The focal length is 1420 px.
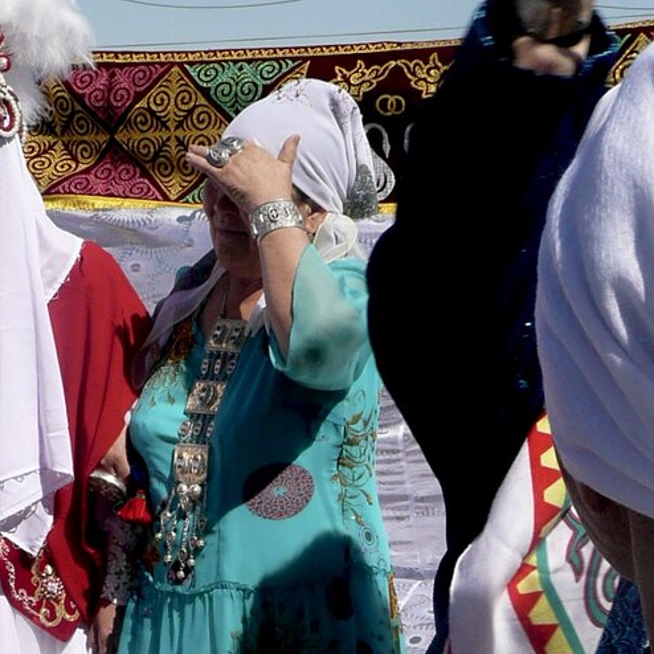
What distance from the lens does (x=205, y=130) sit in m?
4.57

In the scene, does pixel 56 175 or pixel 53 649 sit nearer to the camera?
pixel 53 649

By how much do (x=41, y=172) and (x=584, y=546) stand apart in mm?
3874

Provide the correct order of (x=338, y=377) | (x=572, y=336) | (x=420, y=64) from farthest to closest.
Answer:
1. (x=420, y=64)
2. (x=338, y=377)
3. (x=572, y=336)

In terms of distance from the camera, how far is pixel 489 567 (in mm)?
1291

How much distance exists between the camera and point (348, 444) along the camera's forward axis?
10.8 ft

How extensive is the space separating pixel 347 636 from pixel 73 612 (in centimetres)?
73

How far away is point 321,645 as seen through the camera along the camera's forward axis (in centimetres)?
323

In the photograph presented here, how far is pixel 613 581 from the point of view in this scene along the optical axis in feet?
4.38

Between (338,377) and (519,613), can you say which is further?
(338,377)

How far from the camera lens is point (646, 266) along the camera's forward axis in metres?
0.88

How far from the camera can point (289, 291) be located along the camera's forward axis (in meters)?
3.08

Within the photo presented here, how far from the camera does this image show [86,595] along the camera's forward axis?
3.56 metres

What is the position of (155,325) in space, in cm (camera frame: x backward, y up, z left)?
(-367, 0, 44)

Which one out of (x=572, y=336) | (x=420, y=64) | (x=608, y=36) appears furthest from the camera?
(x=420, y=64)

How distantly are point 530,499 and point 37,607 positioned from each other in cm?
238

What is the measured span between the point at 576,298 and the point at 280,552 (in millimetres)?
2361

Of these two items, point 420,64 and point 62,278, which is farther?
point 420,64

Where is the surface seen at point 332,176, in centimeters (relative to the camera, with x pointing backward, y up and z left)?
(-347, 36, -1)

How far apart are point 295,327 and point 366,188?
749 mm

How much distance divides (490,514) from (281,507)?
6.34ft

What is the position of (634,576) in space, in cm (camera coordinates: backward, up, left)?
(-101, -18, -22)

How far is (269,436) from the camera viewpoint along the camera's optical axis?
323 centimetres
